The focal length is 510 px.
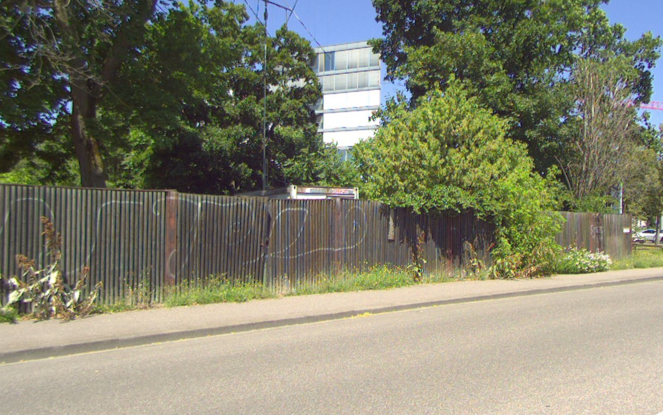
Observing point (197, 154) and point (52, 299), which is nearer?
point (52, 299)

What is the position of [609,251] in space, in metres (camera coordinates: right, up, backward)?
(10.96, -1.66, -20.01)

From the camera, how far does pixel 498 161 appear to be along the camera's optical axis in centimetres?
1766

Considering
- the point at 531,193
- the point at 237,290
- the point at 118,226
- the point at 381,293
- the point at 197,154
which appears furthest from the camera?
the point at 197,154

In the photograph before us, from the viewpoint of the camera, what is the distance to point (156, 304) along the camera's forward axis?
903cm

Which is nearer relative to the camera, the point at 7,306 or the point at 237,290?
the point at 7,306

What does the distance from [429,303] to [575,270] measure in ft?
27.6

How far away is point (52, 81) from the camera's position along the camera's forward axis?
612 inches

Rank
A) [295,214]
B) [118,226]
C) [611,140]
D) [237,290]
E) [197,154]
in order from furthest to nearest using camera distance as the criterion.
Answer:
[197,154] > [611,140] > [295,214] > [237,290] > [118,226]

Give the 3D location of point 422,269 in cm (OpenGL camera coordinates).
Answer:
(246, -159, -1365)

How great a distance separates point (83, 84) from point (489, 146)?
14435 mm

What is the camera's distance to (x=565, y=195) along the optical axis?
20.2 metres

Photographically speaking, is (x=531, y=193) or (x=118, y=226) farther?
(x=531, y=193)

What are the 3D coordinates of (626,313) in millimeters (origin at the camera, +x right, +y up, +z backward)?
(5125, -1770, -8793)

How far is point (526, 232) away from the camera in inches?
605

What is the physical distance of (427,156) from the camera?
1700 cm

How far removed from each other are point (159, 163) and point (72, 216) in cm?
2341

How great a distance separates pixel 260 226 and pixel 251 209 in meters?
0.42

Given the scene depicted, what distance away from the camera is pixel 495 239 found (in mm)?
15423

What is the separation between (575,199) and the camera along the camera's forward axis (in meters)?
20.9

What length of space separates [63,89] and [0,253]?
12.3 m

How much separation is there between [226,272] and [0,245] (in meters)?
3.92

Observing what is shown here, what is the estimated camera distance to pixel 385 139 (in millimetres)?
18771
